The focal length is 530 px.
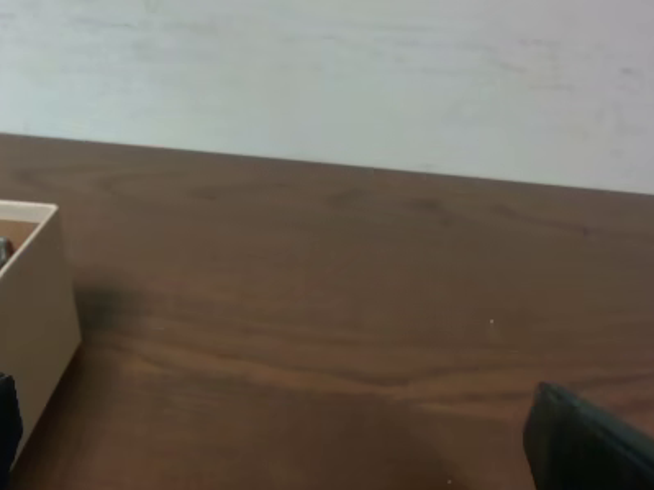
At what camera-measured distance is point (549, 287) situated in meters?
0.447

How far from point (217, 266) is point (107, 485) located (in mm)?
195

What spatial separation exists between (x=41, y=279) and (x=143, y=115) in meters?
0.371

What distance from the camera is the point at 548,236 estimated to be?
515mm

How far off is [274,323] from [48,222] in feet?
0.545

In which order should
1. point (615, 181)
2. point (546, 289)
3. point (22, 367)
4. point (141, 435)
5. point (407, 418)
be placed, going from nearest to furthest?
point (22, 367) < point (141, 435) < point (407, 418) < point (546, 289) < point (615, 181)

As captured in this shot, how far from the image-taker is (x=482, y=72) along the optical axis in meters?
0.554

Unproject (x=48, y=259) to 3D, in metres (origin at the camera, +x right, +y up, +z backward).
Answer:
(-0.150, -0.008, -0.271)

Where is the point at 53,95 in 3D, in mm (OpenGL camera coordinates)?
(-318, 173, -578)

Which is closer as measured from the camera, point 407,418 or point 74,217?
point 407,418

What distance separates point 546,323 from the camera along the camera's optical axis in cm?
40.7

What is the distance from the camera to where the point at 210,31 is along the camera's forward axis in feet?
1.762

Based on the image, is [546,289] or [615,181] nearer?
[546,289]

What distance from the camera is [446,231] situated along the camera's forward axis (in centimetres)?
50.5

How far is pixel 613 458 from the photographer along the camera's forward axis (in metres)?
0.077

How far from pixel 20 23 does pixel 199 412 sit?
48.8 cm

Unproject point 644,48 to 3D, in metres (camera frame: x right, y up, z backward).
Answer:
(0.303, 0.189, -0.539)

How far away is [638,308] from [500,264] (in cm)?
10.2

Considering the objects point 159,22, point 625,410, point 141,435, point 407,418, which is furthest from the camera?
point 159,22

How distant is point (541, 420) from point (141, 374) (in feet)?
0.893

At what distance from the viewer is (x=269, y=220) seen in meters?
0.489

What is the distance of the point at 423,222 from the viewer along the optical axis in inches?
20.29

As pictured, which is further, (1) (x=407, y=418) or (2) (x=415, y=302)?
(2) (x=415, y=302)
